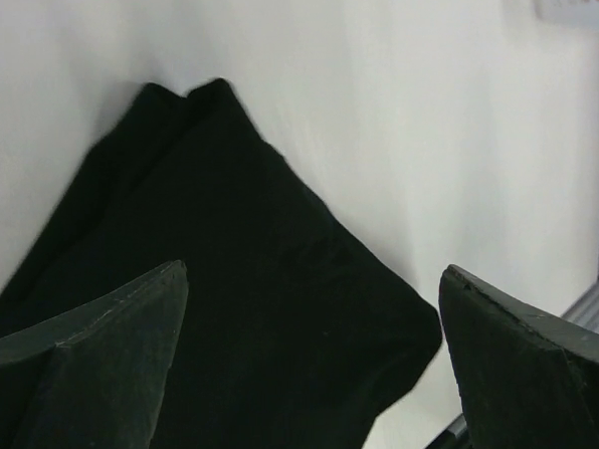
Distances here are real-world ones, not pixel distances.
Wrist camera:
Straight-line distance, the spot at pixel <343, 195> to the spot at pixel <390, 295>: 9.2 cm.
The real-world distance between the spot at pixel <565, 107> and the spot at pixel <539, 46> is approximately 9.5 cm.
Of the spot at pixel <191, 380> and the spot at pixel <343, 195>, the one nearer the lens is the spot at pixel <191, 380>.
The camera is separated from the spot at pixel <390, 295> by 34.2 cm.
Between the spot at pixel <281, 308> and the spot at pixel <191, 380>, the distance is 7.1 cm.
